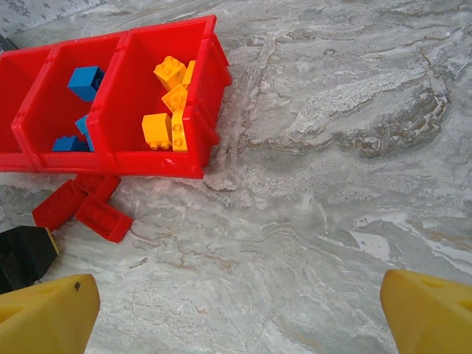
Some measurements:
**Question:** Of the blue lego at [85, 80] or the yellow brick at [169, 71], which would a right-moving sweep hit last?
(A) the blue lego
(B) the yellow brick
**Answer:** B

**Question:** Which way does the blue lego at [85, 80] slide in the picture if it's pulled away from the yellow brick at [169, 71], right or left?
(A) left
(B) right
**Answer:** A

